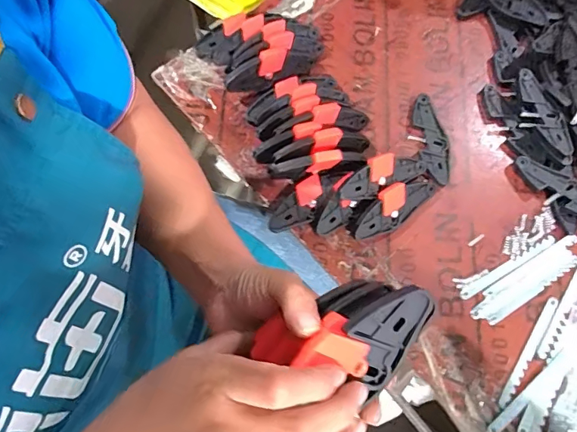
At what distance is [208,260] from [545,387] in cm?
44.0

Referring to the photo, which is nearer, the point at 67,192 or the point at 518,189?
the point at 67,192

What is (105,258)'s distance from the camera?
280 mm

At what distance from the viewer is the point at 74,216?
0.26 metres

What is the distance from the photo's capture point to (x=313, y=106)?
576 mm

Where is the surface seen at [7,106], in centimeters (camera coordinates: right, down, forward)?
(-13.2, -5.1, 21.6)

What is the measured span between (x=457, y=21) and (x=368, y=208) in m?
0.35

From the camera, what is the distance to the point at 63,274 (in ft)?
0.85

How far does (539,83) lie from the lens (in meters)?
0.62

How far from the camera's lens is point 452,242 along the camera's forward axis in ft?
1.89

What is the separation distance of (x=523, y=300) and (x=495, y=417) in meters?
0.14

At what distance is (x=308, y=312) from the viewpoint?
27.8 centimetres

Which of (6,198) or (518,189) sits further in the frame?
(518,189)

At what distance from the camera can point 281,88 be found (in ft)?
1.99

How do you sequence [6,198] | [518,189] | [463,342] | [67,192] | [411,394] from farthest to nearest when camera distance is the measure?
[411,394], [518,189], [463,342], [67,192], [6,198]

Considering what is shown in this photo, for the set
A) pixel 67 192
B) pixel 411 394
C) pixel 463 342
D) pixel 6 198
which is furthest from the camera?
pixel 411 394

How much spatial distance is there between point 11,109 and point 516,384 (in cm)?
56.8

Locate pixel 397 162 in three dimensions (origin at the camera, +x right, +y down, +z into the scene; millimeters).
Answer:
(141, -69, 584)

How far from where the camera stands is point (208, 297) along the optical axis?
1.147ft

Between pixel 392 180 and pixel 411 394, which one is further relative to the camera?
pixel 411 394

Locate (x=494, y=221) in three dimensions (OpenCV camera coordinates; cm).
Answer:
(27.2, 0.7, 59.1)

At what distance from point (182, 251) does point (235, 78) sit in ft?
1.01

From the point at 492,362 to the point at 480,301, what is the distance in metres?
0.07
